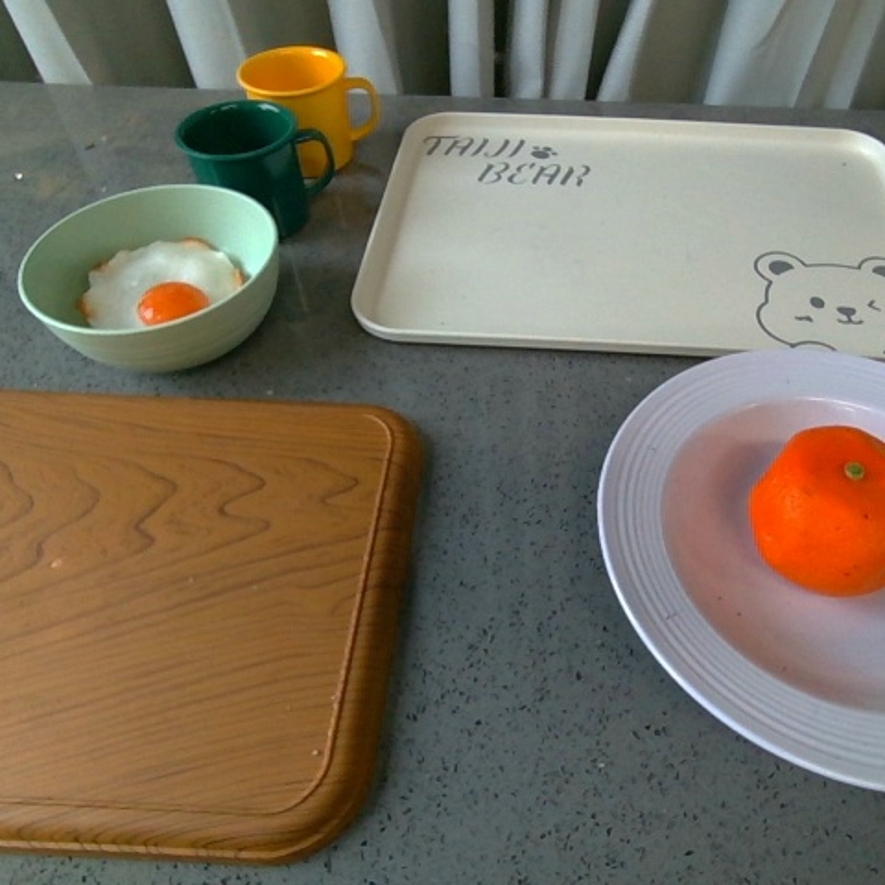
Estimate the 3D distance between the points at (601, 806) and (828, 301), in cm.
35.2
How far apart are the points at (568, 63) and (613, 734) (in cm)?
56.3
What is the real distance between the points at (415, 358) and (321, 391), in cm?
5.7
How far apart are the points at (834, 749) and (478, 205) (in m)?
0.421
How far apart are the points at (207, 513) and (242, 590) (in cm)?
5.3
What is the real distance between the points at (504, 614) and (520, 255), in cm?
24.1
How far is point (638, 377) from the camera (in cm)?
42.5
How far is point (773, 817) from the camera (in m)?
0.276
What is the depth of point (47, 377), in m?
0.415
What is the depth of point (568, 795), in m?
0.277
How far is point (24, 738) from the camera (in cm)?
26.9
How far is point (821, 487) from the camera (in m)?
0.302
